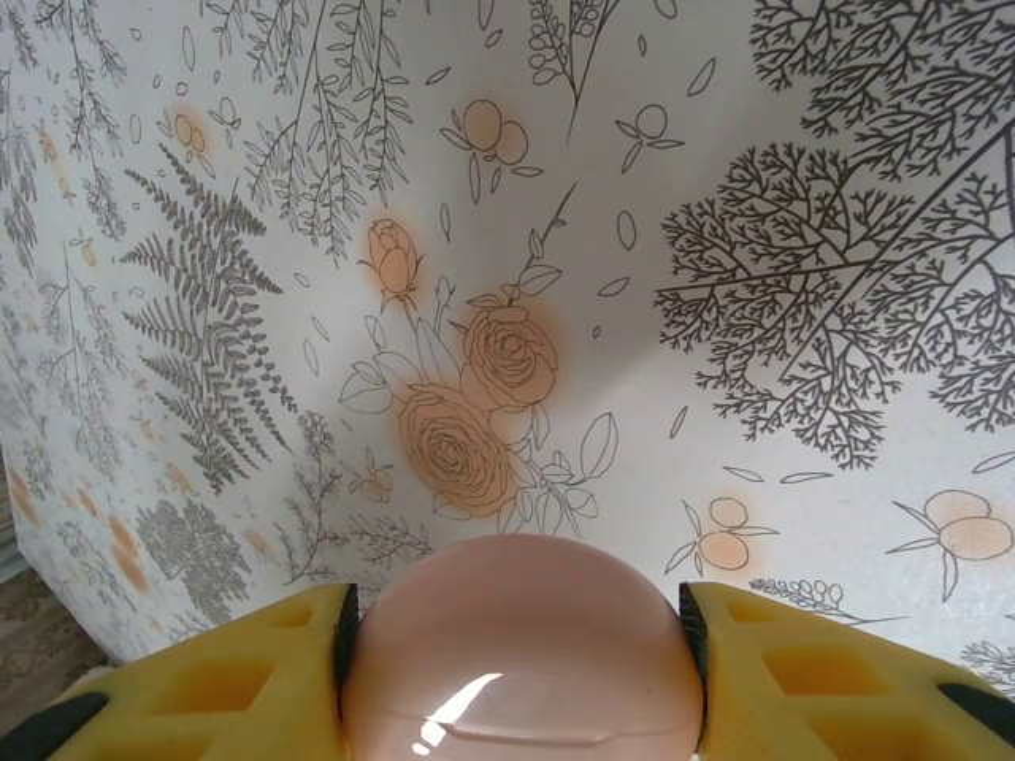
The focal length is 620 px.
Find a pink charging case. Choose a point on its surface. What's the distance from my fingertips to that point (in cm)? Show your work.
Where the fingertips would meet: pixel (519, 615), depth ≈ 9.3 cm
Pink charging case: pixel (516, 649), depth ≈ 7.4 cm
Ahead = object depth - fingertip depth = 7.4 - 9.3 = -1.9 cm
Right of the fingertips ≈ -0.1 cm
Down from the fingertips ≈ -0.3 cm
Total distance = √(ahead² + right² + down²) = √((-1.9)² + (-0.1)² + (-0.3)²) = 1.9 cm
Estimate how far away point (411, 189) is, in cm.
14.5
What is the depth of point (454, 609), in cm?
7.6
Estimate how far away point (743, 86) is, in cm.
9.9
